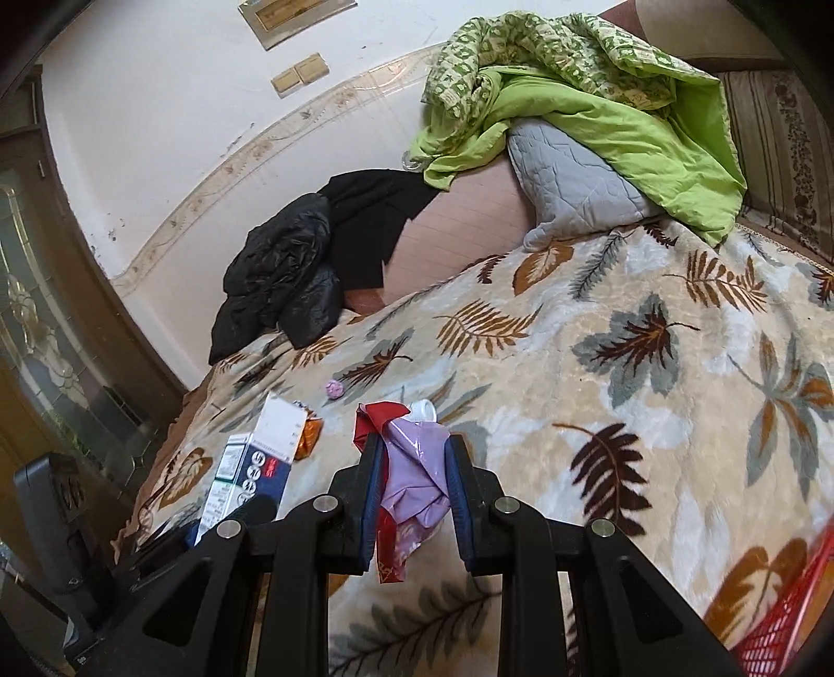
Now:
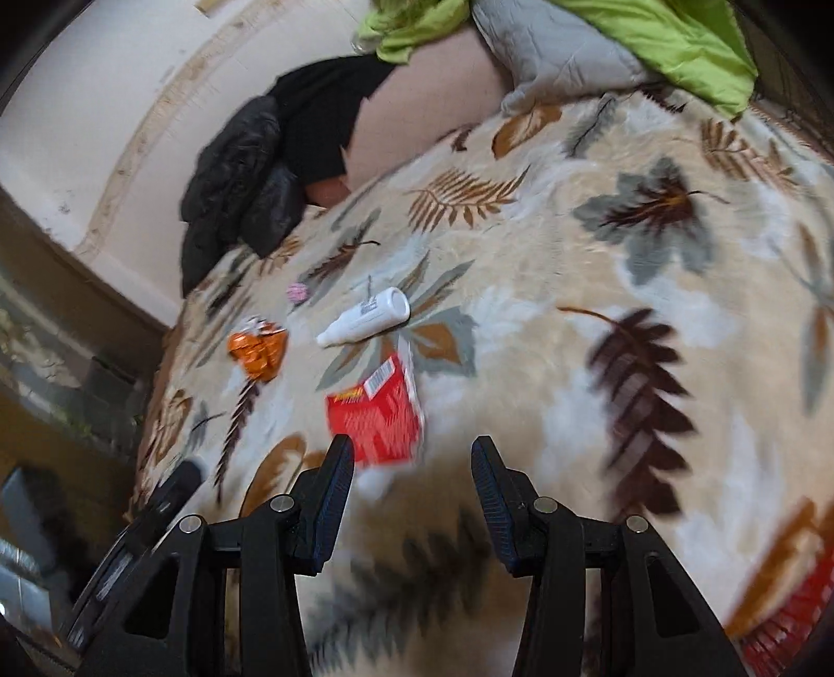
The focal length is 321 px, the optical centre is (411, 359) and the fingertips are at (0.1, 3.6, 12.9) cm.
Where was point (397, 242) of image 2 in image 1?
[427, 361]
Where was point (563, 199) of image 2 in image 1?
[565, 338]
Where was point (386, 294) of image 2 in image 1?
[420, 404]
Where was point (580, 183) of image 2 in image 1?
[580, 324]
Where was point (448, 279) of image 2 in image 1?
[469, 398]
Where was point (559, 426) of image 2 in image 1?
[547, 508]
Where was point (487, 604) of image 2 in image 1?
[487, 636]
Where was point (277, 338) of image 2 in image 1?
[314, 424]
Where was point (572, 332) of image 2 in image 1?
[562, 442]
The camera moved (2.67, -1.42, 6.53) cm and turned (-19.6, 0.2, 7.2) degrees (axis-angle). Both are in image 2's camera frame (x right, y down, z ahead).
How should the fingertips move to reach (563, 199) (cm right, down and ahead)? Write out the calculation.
Match in image 1: (565, 338)
Lens distortion: too large to triangulate
Depth by eye: about 22.3 cm
Right of the camera: about 12.8 cm
Down from the camera: about -13.5 cm
Offset = (right, down, depth) - fingertips = (12.8, -13.5, 22.3) - (0.1, 3.6, 12.9) = (12.7, -17.1, 9.4) cm
Is that point where the fingertips would close? no
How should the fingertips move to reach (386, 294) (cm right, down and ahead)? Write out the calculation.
Match in image 1: (420, 404)
Lens distortion: small
Without the rotation = (420, 404) rotated by (19.6, -0.2, -7.2) degrees = (418, 292)
Disparity in x = 418 - 386 = 32 px
Pixels from centre = 418 - 411 = 7 px
Depth = (focal length * move right - pixels from centre * move ahead) / disparity = (321 * 2.67 - 7 * 6.53) / 32 = (857.07 - 45.71) / 32 = 811.36 / 32 = 25.4 cm
Right of the camera: about -2.0 cm
Down from the camera: about -5.3 cm
Offset = (right, down, depth) - fingertips = (-2.0, -5.3, 25.4) - (0.1, 3.6, 12.9) = (-2.1, -8.9, 12.5) cm
Is that point where the fingertips would close? no
